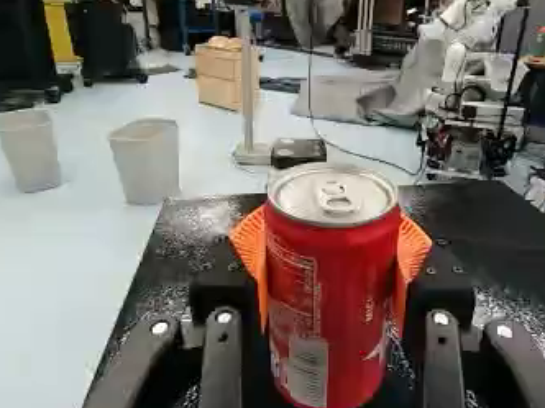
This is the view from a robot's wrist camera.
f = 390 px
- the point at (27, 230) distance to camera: 78.3in
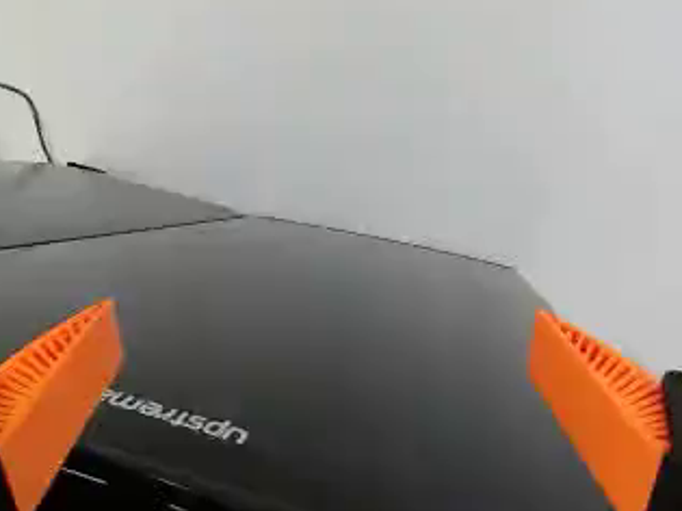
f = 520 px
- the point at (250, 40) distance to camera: 36.0in
